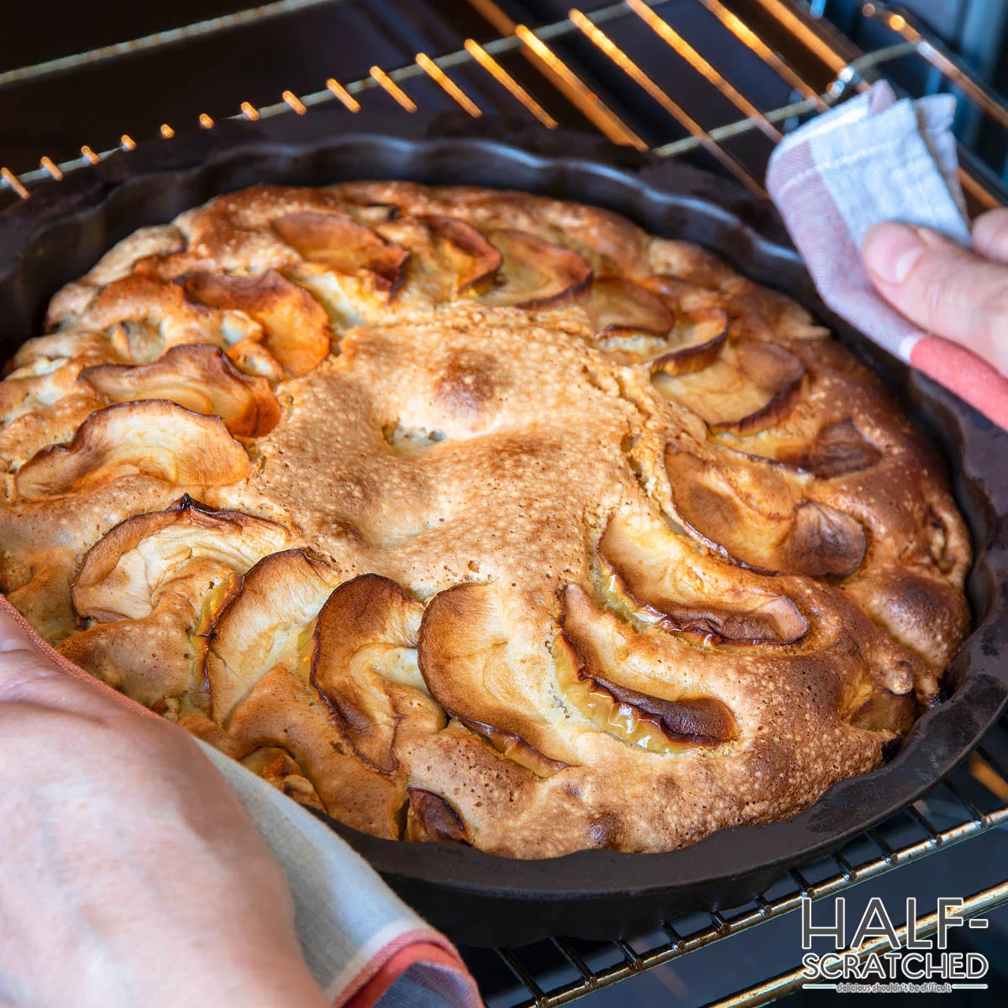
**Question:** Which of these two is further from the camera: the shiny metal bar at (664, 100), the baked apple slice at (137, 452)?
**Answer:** the shiny metal bar

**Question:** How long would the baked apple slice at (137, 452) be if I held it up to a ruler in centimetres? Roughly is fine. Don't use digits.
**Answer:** six centimetres

